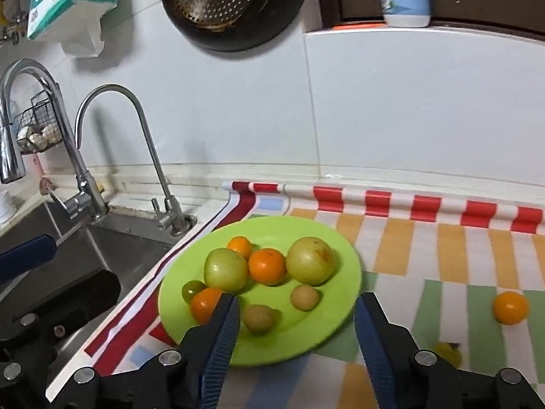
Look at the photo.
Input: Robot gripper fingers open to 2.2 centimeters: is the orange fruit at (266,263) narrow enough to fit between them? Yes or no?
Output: no
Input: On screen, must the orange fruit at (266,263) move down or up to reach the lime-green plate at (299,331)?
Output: down
